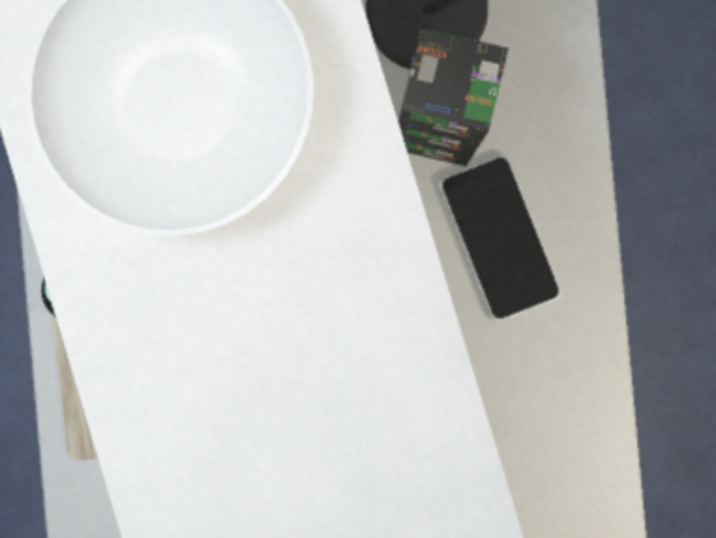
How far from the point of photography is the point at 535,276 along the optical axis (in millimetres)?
1198

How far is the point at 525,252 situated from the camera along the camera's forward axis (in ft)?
3.936

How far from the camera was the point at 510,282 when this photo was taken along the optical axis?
1.198 metres

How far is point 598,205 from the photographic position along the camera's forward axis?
3.973 ft

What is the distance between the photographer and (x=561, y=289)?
3.936ft

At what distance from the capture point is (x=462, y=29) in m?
1.202

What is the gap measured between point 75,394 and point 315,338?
46.8 centimetres

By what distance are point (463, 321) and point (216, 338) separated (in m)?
0.446

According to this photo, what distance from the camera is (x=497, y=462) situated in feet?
2.606

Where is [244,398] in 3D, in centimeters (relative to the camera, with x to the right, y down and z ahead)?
(-6.9, 7.9, 79.5)

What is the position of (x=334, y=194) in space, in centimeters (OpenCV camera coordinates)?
(-1.5, -4.6, 80.3)

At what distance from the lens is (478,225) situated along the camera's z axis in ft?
3.940

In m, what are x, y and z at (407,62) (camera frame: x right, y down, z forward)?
(0.044, -0.186, 1.202)

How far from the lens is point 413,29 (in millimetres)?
1201
